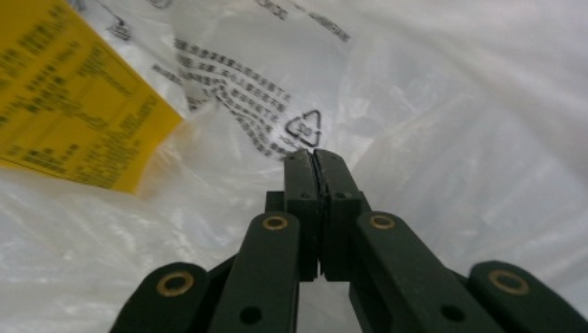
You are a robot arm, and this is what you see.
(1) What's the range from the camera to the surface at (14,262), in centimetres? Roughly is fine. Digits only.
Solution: 13
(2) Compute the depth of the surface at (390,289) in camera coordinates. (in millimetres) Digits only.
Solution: 56
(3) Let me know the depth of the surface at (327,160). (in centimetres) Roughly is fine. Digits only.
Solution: 10
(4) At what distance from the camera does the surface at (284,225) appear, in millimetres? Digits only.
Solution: 73
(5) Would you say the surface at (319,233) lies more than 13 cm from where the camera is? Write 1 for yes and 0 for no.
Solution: 0
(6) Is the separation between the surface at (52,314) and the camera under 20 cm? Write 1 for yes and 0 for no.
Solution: 1
